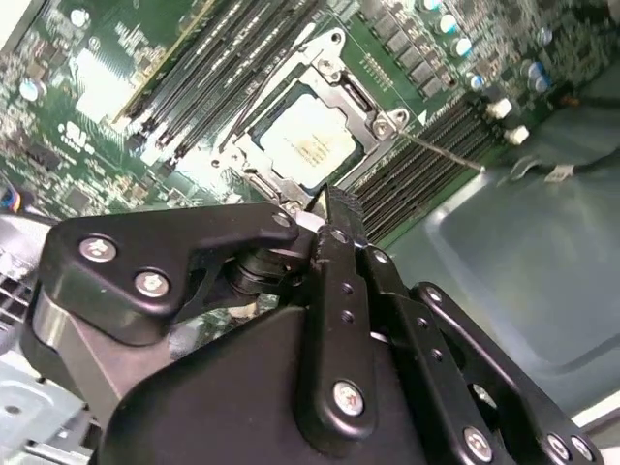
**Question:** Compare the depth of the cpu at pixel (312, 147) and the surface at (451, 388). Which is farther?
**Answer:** cpu at pixel (312, 147)

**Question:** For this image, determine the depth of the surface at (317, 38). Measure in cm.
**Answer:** 19.6

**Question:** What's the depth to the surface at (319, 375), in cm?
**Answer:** 6.6

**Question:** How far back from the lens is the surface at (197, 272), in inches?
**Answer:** 3.9

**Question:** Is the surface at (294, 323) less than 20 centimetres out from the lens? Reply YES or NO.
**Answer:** YES

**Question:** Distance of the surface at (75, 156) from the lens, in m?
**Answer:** 0.216

